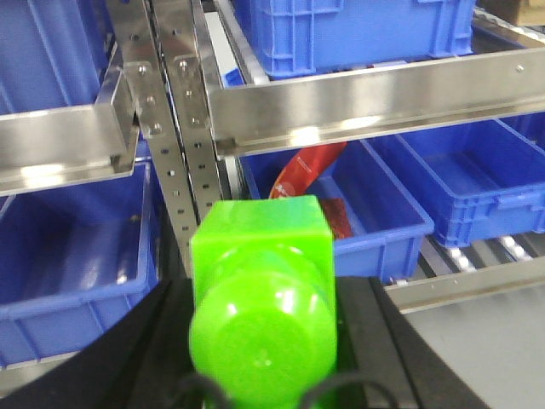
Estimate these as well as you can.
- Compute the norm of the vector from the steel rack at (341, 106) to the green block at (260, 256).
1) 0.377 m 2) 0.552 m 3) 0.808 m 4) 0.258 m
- 2
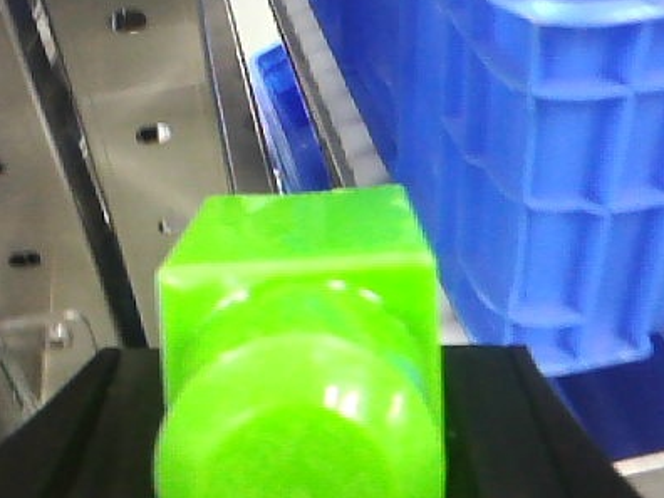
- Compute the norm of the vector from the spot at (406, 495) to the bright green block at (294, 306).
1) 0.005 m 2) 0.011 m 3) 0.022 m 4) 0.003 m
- 3
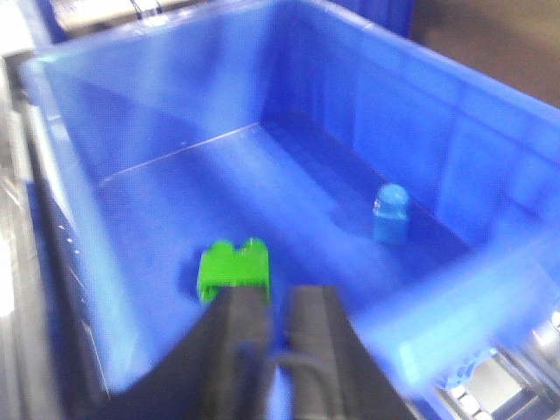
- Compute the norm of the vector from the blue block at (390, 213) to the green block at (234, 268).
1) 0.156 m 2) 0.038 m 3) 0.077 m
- 1
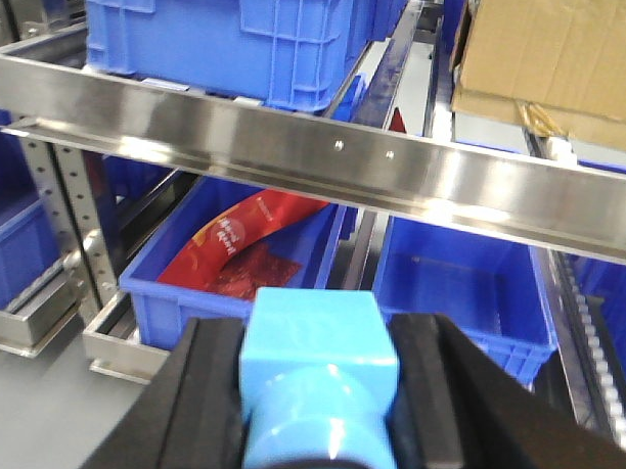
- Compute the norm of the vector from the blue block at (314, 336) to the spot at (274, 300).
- 0.015 m
